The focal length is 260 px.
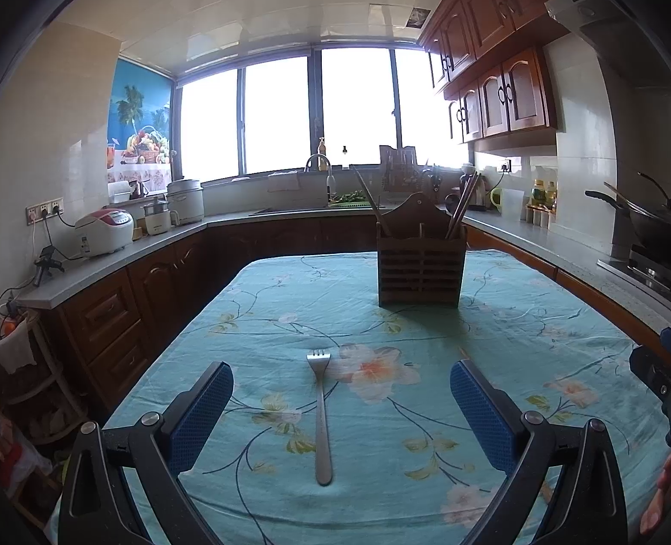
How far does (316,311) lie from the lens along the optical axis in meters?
0.43

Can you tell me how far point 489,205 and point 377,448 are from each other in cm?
183.3

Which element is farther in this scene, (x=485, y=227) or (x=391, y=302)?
(x=485, y=227)

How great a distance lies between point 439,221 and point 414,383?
253 millimetres

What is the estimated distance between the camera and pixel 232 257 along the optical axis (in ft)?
4.98

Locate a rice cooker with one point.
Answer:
(106, 231)

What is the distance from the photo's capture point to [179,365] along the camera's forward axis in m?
0.30

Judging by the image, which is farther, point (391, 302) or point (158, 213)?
point (158, 213)

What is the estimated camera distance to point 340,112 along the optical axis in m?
1.82

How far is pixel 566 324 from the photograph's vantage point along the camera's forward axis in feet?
1.02

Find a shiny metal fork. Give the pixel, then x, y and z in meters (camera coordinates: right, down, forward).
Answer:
[321, 415], at (-0.013, 0.132, 0.226)

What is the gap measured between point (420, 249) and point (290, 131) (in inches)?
77.49

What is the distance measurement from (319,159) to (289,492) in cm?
206.9

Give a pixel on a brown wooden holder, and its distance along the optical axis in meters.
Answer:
[419,267], 0.396 meters

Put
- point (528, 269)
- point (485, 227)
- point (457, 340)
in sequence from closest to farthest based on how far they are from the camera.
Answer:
point (457, 340), point (528, 269), point (485, 227)

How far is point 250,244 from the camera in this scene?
4.863 feet

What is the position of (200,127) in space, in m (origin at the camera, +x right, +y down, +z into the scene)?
(-1.228, -1.333, 1.994)

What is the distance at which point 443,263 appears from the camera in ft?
1.25

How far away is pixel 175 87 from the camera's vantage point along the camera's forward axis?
67.93 inches

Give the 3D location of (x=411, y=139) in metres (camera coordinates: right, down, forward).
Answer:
(0.562, -0.999, 1.806)
